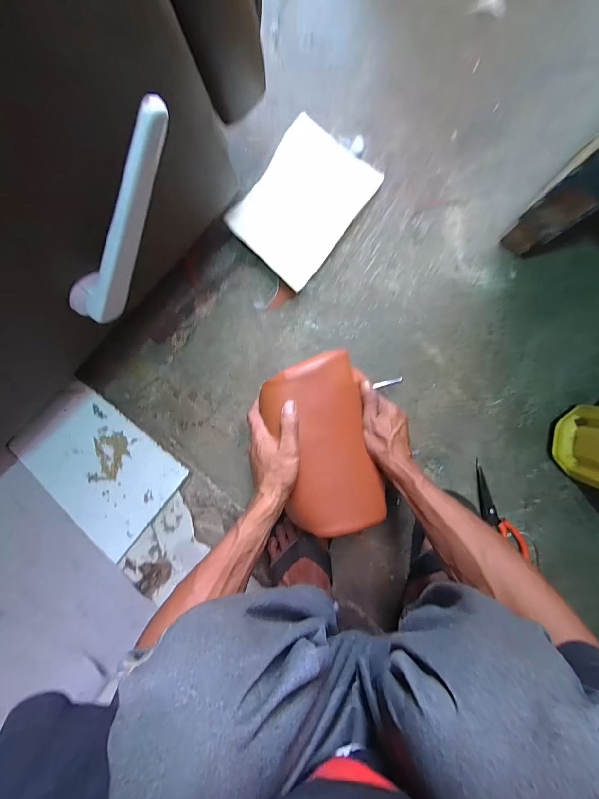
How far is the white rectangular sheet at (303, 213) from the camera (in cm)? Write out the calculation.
Opposite edges: (344, 146), (260, 259)
True span ≈ 22.0 cm
Span in the image = √((344 - 260)² + (259 - 146)²) = 141 px
Focal length ≈ 340 px
Distance from the camera = focal length × true span / span in the image = 340 × 22.0 / 141 = 53.0 cm
